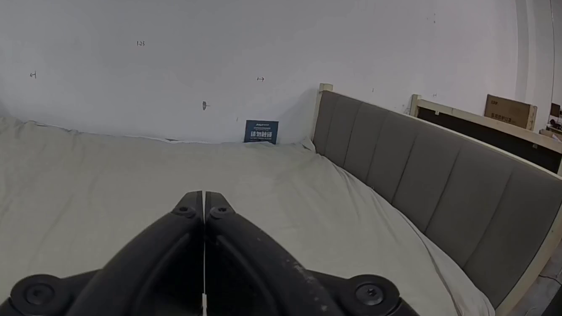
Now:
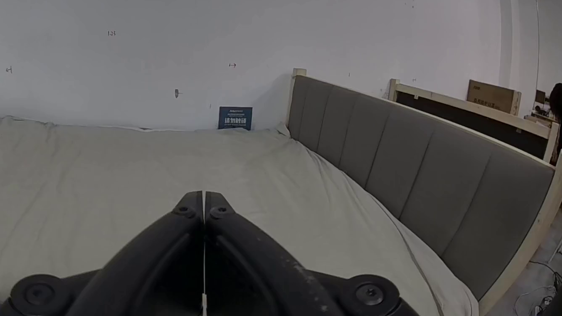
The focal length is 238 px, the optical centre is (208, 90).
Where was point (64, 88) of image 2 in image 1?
[89, 96]
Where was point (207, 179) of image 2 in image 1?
[238, 192]
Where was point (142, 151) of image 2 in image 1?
[170, 163]
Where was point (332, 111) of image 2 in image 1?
[360, 127]
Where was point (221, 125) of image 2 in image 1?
[247, 139]
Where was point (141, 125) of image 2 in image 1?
[166, 136]
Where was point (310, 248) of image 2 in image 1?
[341, 262]
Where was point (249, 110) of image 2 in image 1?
[275, 124]
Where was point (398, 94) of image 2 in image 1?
[419, 110]
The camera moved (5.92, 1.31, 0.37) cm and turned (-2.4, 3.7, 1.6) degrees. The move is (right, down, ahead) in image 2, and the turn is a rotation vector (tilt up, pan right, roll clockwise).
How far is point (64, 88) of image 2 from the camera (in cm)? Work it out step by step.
Match in image 1: (89, 96)
Lens distortion: too large to triangulate
Depth by eye: about 108.7 cm
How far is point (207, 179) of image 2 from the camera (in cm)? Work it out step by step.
Match in image 1: (238, 192)
Lens distortion: too large to triangulate
Depth by eye: about 70.3 cm
